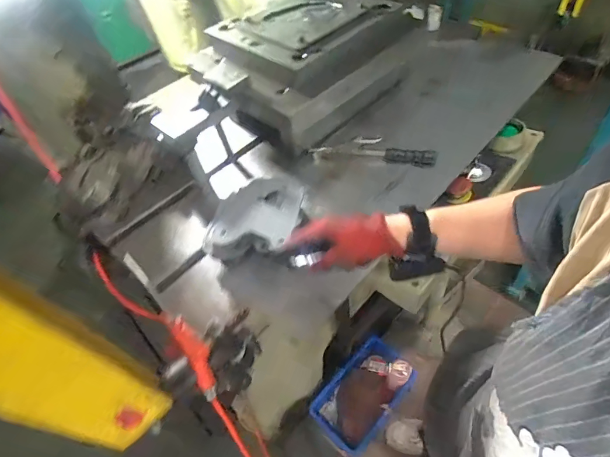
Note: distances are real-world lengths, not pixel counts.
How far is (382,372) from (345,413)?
19.9 centimetres

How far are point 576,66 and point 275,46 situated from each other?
6.963 feet

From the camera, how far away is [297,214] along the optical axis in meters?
0.607

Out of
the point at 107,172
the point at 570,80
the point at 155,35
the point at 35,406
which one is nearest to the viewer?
the point at 35,406

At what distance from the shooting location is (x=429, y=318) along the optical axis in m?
1.326

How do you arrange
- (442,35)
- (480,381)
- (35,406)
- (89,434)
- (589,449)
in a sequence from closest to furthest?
(589,449) → (35,406) → (89,434) → (480,381) → (442,35)

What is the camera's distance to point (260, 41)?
0.759 m

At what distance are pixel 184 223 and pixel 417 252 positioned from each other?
1.584 ft

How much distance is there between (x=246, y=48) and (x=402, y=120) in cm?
41.7

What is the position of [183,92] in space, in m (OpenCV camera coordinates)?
(-0.353, -0.402, 1.151)

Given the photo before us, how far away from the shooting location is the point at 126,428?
44.4cm

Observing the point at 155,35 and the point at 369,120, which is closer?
the point at 369,120

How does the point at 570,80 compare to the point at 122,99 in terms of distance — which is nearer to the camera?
the point at 122,99

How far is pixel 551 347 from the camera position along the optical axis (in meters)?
0.232

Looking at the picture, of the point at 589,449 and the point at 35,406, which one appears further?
the point at 35,406

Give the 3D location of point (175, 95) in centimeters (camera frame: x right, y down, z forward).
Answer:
(-38.1, -39.8, 116.6)

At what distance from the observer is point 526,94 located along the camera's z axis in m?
0.989

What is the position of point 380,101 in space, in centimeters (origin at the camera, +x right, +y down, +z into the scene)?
(18.8, -31.3, 90.0)

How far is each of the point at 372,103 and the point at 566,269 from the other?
75.1cm

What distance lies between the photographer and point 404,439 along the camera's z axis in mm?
1094

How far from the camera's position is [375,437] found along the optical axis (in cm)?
114.0

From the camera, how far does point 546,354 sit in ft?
0.775

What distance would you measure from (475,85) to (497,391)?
36.68 inches
